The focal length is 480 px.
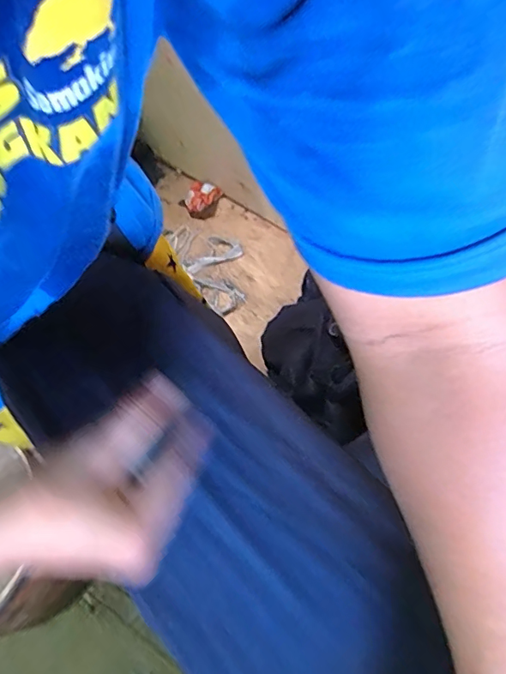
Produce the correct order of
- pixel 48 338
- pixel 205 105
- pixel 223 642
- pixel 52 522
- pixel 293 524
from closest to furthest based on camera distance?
pixel 52 522
pixel 223 642
pixel 293 524
pixel 48 338
pixel 205 105

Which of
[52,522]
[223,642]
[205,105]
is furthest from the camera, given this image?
[205,105]

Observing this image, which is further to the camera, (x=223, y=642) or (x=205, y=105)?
(x=205, y=105)

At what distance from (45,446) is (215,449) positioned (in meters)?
0.136

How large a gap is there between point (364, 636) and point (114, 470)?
21.7 cm

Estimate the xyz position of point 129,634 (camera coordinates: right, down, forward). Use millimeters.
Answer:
(-278, 672, 1094)

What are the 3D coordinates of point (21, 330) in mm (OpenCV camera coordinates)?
(-198, -6, 415)

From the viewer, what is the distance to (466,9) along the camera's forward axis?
12.0 centimetres

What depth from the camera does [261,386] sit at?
0.429 metres

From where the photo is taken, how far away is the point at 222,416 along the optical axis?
41.2 centimetres

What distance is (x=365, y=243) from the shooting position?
0.509ft

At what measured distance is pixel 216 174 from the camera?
5.471 feet

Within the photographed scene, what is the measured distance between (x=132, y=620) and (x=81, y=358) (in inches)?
37.05

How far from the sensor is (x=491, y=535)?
0.618ft

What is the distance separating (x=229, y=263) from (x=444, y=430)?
1.439 metres

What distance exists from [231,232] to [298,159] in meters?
1.520

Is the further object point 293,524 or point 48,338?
point 48,338

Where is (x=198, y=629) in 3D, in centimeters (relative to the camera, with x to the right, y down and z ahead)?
(-3.8, 20.6, 34.0)

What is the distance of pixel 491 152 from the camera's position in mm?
141

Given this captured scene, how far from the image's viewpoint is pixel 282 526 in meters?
0.376

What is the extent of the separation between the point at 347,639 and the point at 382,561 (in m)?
0.059

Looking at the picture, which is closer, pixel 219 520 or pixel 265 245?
pixel 219 520

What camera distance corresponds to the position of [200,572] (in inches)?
14.04
